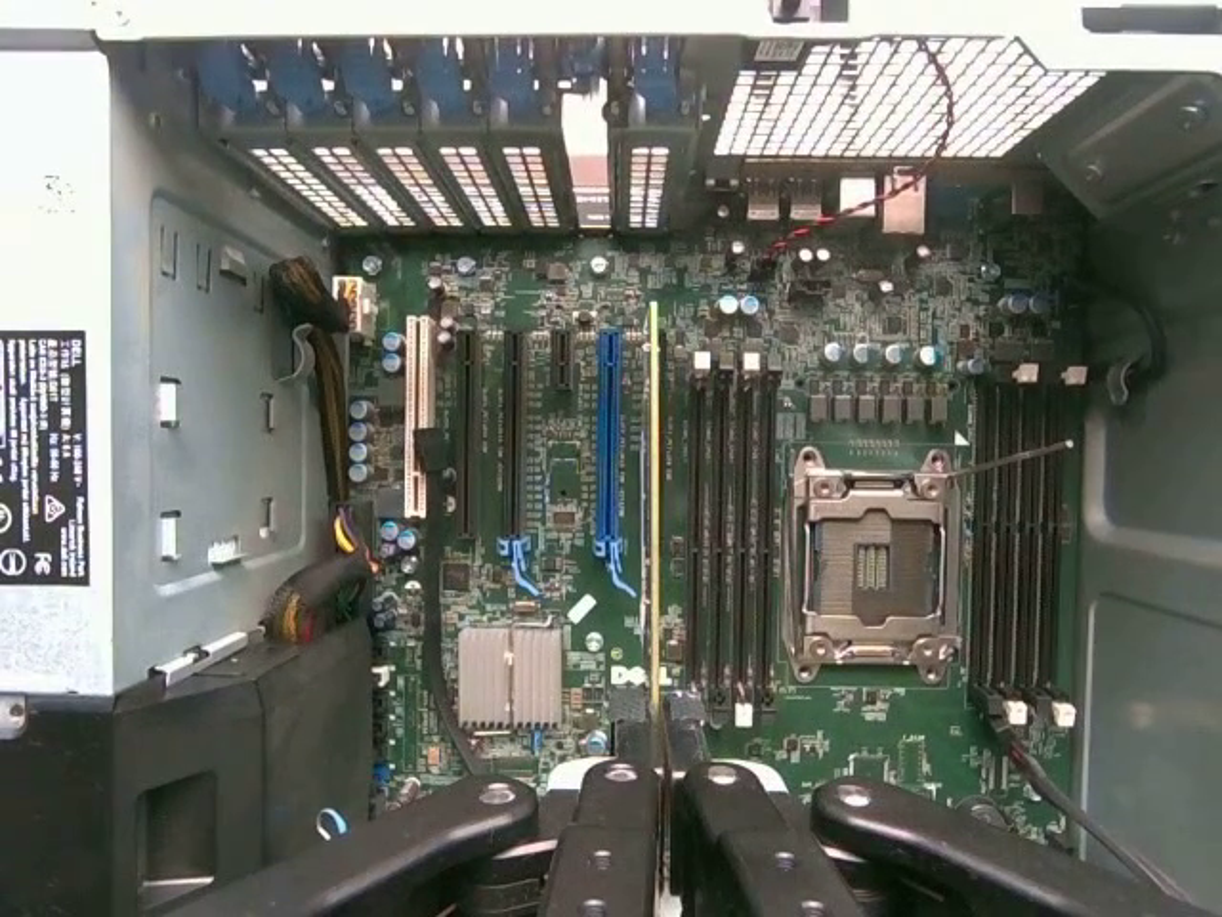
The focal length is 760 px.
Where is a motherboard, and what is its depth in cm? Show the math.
Position in the image: (863, 593)
Opposite edges: (356, 511), (1074, 511)
Span in the image = 1074 − 356 = 718 px
Real span ≈ 31.2 cm
Distance = focal length × real span / span in the image = 760 × 31.2 / 718 = 33.0 cm
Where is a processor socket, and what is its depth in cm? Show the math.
Position in the image: (871, 539)
Opposite edges: (871, 472), (871, 663)
Span in the image = 663 − 472 = 191 px
Real span ≈ 8.3 cm
Distance = focal length × real span / span in the image = 760 × 8.3 / 191 = 33.0 cm
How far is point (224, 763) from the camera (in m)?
0.210
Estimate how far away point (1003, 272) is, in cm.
32.6
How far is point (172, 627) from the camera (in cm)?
21.6
